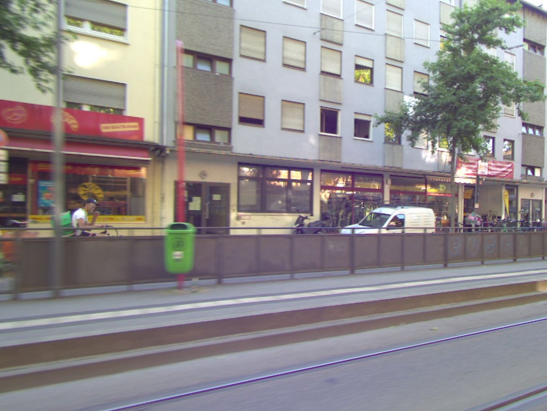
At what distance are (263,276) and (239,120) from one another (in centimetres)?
1061

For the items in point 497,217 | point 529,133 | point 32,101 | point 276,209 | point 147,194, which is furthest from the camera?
point 529,133

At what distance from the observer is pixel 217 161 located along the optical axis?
16.4 metres

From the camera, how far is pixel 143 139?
1425cm

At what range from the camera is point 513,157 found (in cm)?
2459

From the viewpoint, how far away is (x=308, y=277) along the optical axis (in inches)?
282

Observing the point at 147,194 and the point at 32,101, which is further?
the point at 147,194

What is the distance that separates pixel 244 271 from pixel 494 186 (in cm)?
2313

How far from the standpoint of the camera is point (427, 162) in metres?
21.3

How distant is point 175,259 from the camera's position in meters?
5.97

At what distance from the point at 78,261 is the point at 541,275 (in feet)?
26.8

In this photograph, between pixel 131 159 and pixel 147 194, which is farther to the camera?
pixel 147 194

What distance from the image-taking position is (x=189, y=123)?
16.0m

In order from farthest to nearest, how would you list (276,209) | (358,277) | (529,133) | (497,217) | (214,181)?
(529,133), (497,217), (276,209), (214,181), (358,277)

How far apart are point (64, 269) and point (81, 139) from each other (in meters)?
8.97

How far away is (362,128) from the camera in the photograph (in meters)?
21.3

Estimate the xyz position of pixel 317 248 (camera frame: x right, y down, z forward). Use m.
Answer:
(0.89, 0.82, 7.72)

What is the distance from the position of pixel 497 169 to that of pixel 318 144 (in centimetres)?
1181

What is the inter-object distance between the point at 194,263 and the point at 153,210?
30.1 feet

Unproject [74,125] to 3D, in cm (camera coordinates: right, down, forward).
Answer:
(-650, -253, 1366)

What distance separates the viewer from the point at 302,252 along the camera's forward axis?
7645mm

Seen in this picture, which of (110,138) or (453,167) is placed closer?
(110,138)

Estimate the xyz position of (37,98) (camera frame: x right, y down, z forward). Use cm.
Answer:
(-780, -342, 1394)
